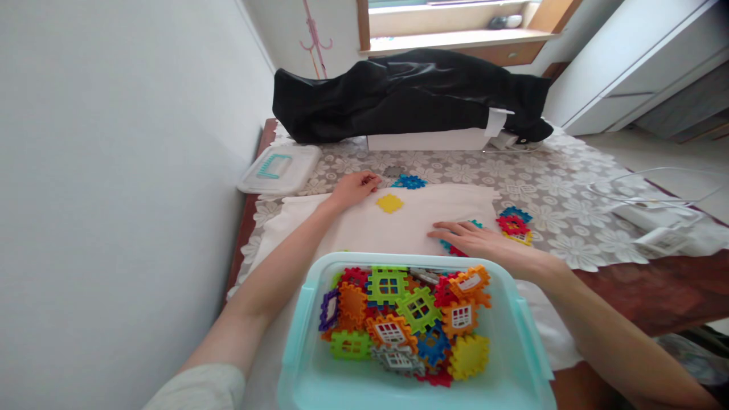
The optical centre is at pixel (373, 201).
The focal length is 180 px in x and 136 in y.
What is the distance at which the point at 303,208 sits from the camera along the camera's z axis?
41.4 centimetres

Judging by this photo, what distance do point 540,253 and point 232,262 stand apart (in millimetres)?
521

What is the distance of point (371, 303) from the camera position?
227 mm

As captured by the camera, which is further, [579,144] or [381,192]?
[579,144]

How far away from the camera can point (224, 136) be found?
1.591 ft

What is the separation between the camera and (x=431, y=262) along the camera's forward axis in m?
0.223

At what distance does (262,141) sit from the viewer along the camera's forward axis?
62.7 centimetres

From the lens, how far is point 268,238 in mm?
369

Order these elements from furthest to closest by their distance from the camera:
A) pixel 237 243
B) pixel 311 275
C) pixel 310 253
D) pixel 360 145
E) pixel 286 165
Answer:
pixel 360 145 > pixel 286 165 > pixel 237 243 > pixel 310 253 > pixel 311 275

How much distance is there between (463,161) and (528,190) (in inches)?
7.36

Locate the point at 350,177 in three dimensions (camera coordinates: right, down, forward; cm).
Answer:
(-5.1, -7.0, 39.2)

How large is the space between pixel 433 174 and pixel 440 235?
0.810ft

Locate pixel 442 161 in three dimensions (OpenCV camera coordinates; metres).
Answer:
(0.200, -0.156, 0.525)

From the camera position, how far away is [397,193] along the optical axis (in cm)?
43.2

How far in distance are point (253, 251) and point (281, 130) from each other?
1.831ft

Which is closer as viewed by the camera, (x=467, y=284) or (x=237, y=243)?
(x=467, y=284)

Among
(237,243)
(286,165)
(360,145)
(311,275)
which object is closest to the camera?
(311,275)

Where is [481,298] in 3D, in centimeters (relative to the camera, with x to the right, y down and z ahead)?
(13.8, 16.4, 23.1)

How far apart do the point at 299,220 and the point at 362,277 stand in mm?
215

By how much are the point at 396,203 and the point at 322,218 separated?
172 mm

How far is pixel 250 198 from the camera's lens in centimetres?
46.2

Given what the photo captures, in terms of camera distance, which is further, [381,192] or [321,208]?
[381,192]

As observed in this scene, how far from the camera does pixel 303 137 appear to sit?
543 mm
